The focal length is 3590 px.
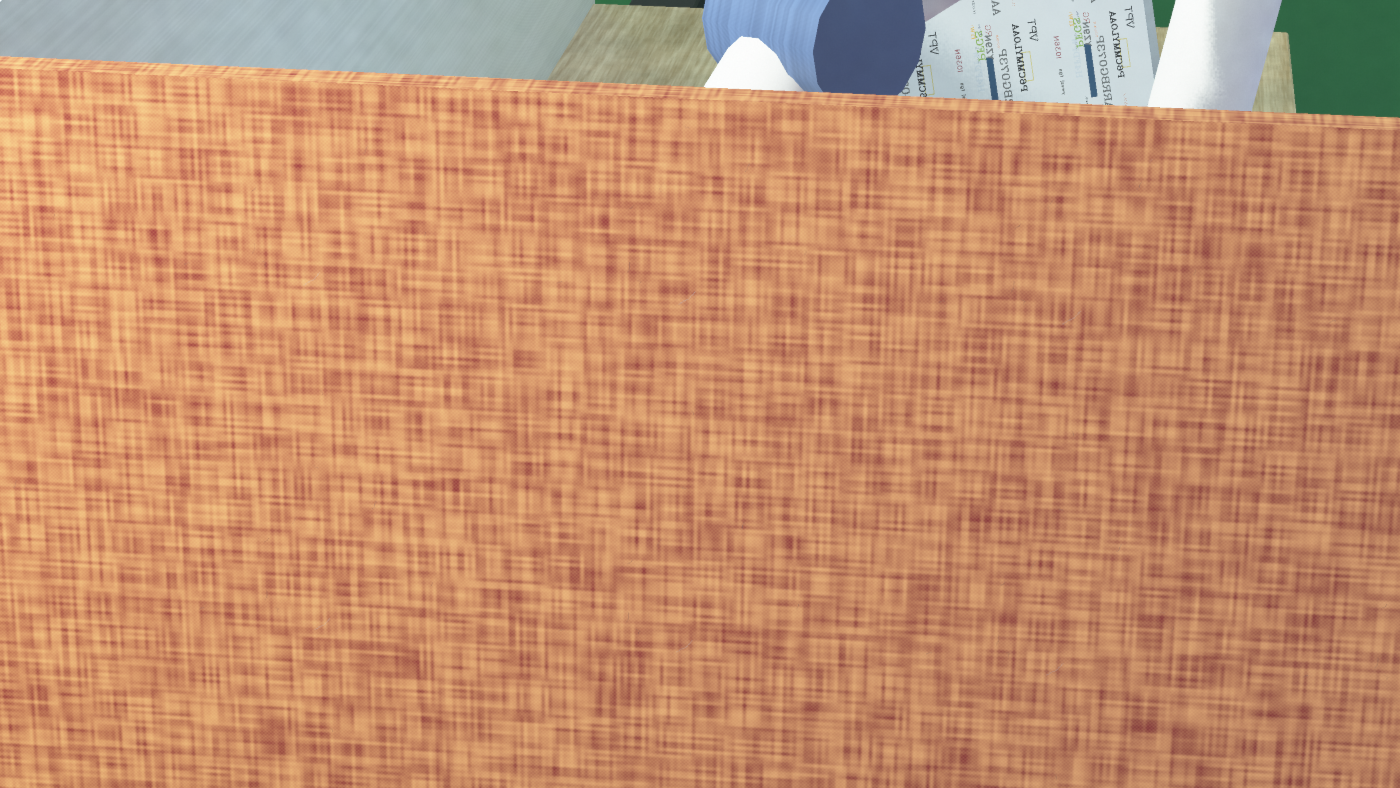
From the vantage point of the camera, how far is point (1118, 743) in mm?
1710

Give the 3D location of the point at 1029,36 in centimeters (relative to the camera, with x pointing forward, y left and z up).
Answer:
(296.1, -27.2, 29.5)

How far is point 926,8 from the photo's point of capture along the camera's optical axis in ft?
6.329

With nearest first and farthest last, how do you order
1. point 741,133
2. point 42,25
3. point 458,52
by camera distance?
point 741,133
point 42,25
point 458,52

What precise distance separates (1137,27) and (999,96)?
0.148 meters

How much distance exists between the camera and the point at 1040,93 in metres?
2.966

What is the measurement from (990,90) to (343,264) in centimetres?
134.7

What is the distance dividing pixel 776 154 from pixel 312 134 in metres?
0.215

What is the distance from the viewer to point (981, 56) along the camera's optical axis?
2.941m

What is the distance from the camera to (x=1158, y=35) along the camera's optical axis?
139.43 inches

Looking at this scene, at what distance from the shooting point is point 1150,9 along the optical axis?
301.5 cm

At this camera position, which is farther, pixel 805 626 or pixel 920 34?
pixel 920 34

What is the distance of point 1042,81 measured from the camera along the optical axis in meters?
2.967

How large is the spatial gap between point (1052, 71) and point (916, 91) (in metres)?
0.131

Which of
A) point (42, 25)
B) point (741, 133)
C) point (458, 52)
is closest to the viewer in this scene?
point (741, 133)

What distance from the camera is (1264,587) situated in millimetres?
1673

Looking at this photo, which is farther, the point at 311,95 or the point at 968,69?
the point at 968,69

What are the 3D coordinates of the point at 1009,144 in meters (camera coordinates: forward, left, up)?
(1.613, -0.139, 0.112)

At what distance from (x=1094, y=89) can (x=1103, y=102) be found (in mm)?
14

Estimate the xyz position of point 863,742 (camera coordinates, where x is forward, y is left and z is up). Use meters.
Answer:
(1.727, -0.079, -0.168)

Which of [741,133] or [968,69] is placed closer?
[741,133]

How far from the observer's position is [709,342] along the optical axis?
5.461 feet

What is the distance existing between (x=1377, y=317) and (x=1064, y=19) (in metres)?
1.384
